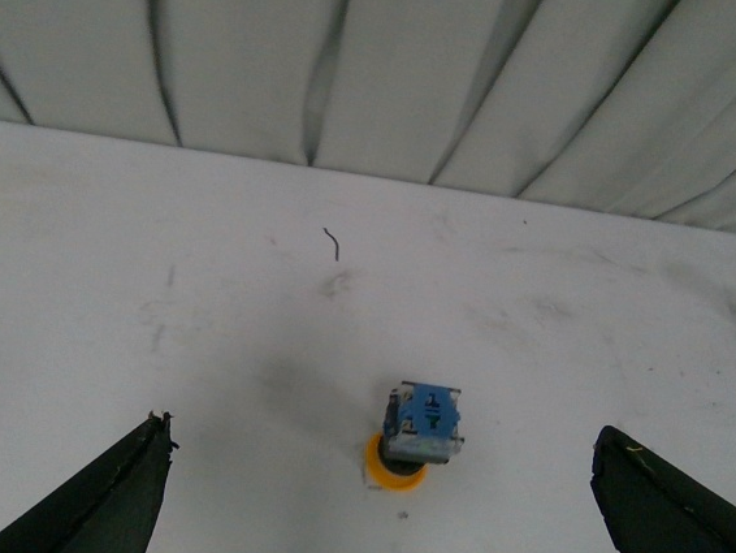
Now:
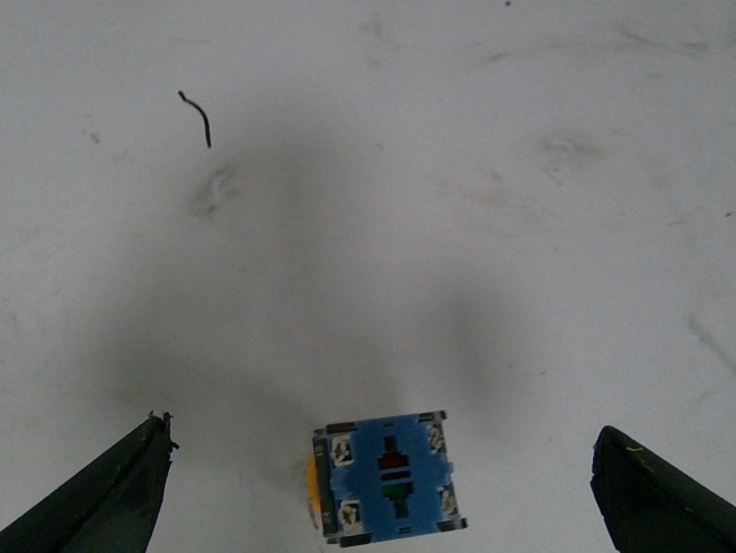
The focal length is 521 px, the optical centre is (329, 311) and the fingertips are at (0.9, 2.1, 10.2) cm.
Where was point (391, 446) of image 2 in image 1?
[432, 398]
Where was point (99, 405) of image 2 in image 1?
[250, 382]
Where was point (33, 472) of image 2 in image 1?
[205, 407]
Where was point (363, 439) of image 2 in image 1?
[419, 391]
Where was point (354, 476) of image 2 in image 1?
[412, 406]
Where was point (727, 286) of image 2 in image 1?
[644, 410]
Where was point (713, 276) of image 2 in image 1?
[636, 402]
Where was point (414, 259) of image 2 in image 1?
[448, 347]
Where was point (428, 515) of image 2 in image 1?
[446, 431]
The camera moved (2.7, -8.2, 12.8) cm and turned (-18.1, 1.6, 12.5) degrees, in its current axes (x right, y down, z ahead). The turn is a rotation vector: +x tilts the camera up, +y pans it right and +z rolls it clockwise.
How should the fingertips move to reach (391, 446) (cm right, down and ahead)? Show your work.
Match in image 1: (432, 398)
Lens distortion: small
Corrected for the turn = (432, 398) rotated by (18.1, -1.6, -12.5) degrees = (416, 210)
Disparity in y = 210 − 446 = -236 px
Pixels from centre = 210 − 311 = -101 px
Depth = (focal length × move down − pixels from centre × move ahead) ÷ disparity = (521 × (-8.2) − (-101) × 12.8) ÷ (-236) = (-4272.2 − (-1292.8)) ÷ (-236) = -2979.4 ÷ (-236) = 12.6 cm
Right of the camera = (x − centre x) × depth ÷ focal length = (391 − 329) × 12.6 ÷ 521 = 1.5 cm
Down from the camera = (y − centre y) × depth ÷ focal length = (446 − 311) × 12.6 ÷ 521 = 3.3 cm
From the fingertips = (right, down, depth) − fingertips = (1.5, 3.3, 12.6) − (0.9, 2.1, 10.2) = (0.6, 1.2, 2.4) cm
If I closed now, would that point be between the fingertips? no
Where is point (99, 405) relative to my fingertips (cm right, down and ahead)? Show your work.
Match in image 1: (250, 382)
Lens distortion: small
Corrected for the turn = (250, 382) rotated by (18.1, -1.6, -12.5) degrees = (234, 235)
Disparity in y = 235 − 405 = -170 px
Pixels from centre = 235 − 311 = -76 px
Depth = (focal length × move down − pixels from centre × move ahead) ÷ disparity = (521 × (-8.2) − (-76) × 12.8) ÷ (-170) = (-4272.2 − (-972.8)) ÷ (-170) = -3299.4 ÷ (-170) = 19.4 cm
Right of the camera = (x − centre x) × depth ÷ focal length = (99 − 329) × 19.4 ÷ 521 = -8.6 cm
Down from the camera = (y − centre y) × depth ÷ focal length = (405 − 311) × 19.4 ÷ 521 = 3.5 cm
From the fingertips = (right, down, depth) − fingertips = (-8.6, 3.5, 19.4) − (0.9, 2.1, 10.2) = (-9.5, 1.4, 9.2) cm
If I closed now, would that point be between the fingertips? no
